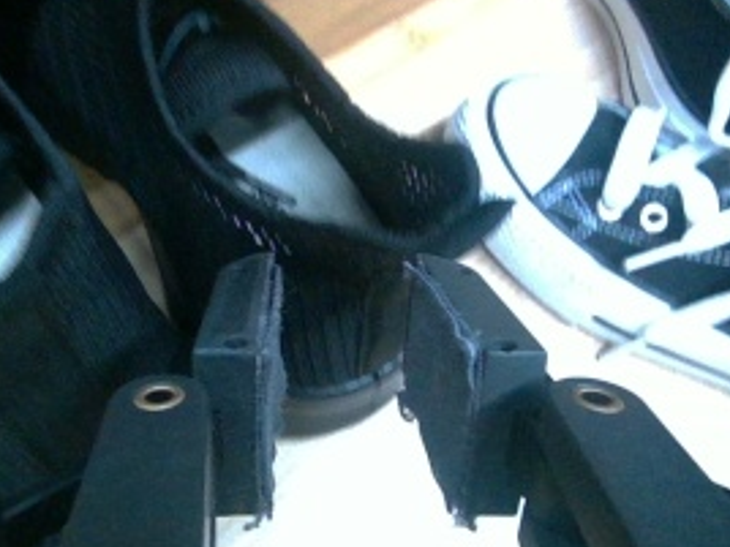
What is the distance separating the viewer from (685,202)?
23.4cm

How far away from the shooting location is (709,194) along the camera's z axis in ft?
0.764

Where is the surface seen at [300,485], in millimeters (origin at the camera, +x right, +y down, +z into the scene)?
(-23, 75, 205)

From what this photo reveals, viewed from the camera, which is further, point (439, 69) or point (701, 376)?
point (439, 69)

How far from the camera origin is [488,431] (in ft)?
0.260

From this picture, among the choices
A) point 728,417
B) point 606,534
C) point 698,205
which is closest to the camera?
point 606,534

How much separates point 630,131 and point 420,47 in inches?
4.93

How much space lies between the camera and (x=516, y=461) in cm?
8.0

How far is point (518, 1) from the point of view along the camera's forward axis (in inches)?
14.05

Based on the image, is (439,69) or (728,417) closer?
(728,417)

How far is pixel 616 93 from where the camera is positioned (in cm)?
33.5

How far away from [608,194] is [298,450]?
5.95 inches

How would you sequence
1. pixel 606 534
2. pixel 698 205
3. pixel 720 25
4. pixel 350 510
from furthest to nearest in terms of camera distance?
pixel 720 25 → pixel 698 205 → pixel 350 510 → pixel 606 534

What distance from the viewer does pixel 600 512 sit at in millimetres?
59

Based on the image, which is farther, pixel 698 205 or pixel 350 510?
pixel 698 205

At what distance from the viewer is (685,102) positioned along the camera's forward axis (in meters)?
0.286

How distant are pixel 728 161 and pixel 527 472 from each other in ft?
0.683

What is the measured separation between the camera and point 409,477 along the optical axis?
21.4cm

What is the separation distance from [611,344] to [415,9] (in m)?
0.203

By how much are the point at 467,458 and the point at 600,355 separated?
0.193 m

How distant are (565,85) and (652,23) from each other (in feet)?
0.289

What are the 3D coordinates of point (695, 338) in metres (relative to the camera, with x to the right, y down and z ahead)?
(0.122, 0.025, 0.237)

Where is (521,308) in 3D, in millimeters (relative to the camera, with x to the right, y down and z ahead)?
(64, 15, 258)
